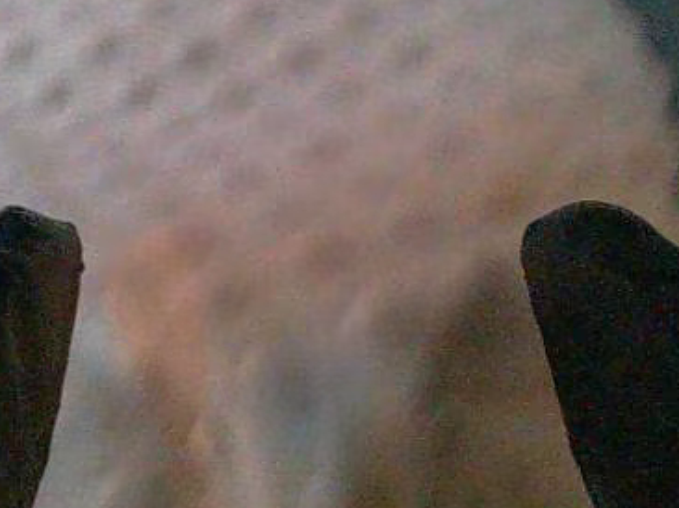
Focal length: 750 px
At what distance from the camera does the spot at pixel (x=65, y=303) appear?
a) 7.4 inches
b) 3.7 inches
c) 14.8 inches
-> b)
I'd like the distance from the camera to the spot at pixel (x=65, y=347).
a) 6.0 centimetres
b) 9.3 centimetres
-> b)
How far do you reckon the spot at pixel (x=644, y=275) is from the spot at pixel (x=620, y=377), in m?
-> 0.011 metres
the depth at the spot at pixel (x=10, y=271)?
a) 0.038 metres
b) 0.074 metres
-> b)
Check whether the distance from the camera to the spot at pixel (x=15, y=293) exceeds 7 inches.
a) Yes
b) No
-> b)
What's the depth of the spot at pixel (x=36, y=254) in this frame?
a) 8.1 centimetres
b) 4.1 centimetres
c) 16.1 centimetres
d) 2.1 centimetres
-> a)
